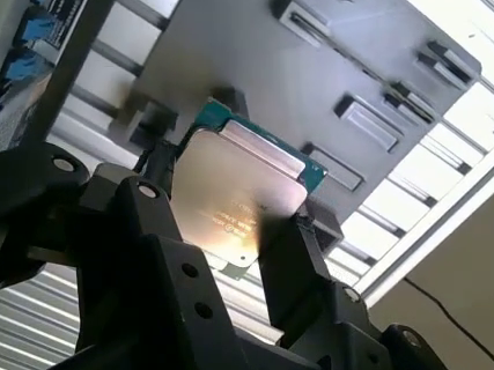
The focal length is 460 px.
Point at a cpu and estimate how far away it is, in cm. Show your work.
Location: (241, 199)
Opposite edges: (176, 154), (276, 216)
Apparent size = sqrt((276 - 176)^2 + (216 - 154)^2) = 118 px
Physical size: about 3.6 cm
Distance from the camera = focal length * physical size / apparent size = 460 * 3.6 / 118 = 14.0 cm
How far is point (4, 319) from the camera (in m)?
0.478
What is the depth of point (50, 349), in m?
0.504
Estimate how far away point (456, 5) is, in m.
0.332
